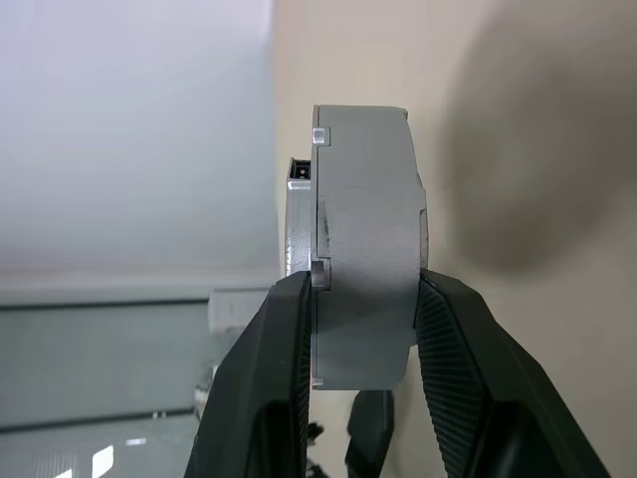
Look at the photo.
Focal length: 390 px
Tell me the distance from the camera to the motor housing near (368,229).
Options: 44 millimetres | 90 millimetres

90 millimetres

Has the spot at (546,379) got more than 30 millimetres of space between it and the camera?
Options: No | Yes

Yes

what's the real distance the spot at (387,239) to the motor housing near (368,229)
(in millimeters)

5 millimetres

